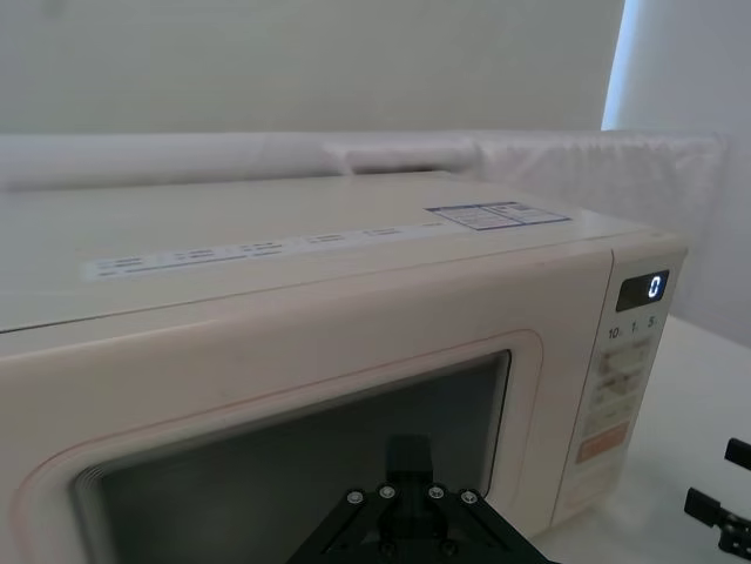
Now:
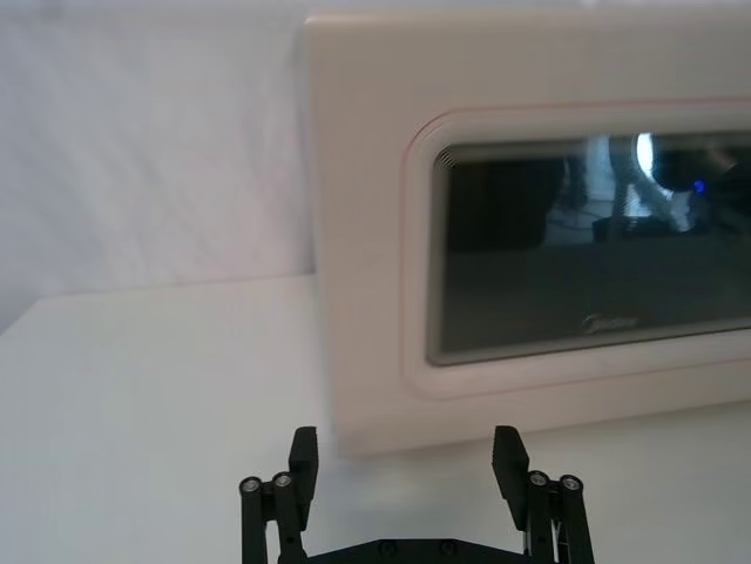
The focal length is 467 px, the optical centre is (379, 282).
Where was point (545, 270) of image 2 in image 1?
[253, 522]
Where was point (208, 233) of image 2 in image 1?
out of view
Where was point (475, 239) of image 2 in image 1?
[158, 525]
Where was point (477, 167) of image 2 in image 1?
[135, 470]
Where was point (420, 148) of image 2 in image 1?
[46, 482]
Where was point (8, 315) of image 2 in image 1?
out of view
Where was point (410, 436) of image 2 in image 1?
out of view
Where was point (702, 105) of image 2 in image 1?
[370, 367]
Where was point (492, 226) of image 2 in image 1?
[175, 508]
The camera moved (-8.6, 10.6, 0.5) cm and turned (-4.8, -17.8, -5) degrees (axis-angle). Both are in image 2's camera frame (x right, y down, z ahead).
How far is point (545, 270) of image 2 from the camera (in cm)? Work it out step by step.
Match in image 1: (253, 522)
Lens distortion: small
With the camera's turn undone = (253, 522) rotated by (4.8, 17.8, 5) degrees = (386, 462)
Parallax in y = 462 - 270 = 192 px
Pixels from centre = 462 - 282 = 180 px
Depth = (focal length · move down - pixels from centre · move ahead) / parallax = (467 · 10.6 - 180 · 0.5) / 192 = (4950.2 - 90) / 192 = 4860.2 / 192 = 25.3 cm
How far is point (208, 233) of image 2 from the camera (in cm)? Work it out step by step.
Match in image 1: out of view, so can't triangulate
Estimated depth ≈ 49.7 cm
